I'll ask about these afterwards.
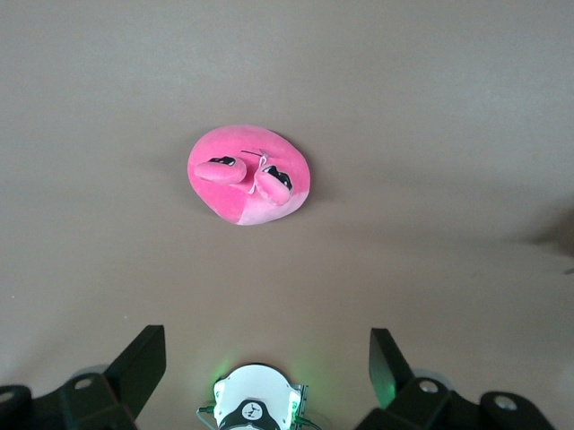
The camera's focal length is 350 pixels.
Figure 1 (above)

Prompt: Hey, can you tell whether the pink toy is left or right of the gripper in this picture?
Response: left

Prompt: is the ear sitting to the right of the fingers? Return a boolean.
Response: false

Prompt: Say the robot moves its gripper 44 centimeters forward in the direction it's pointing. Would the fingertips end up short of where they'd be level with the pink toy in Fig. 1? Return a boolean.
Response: false

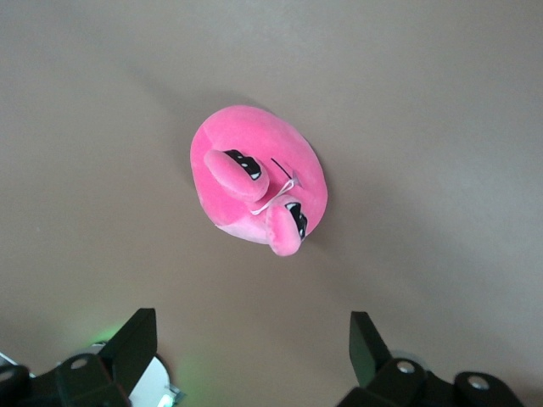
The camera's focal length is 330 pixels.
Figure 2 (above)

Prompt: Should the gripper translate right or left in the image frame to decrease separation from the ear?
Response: left

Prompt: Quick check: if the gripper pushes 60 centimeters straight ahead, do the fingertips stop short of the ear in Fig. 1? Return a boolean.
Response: false

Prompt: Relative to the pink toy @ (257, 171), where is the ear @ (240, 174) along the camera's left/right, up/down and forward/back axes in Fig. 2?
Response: 1.4 centimeters to the left, 0.4 centimeters down and 1.3 centimeters back

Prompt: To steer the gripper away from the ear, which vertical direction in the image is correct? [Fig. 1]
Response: down

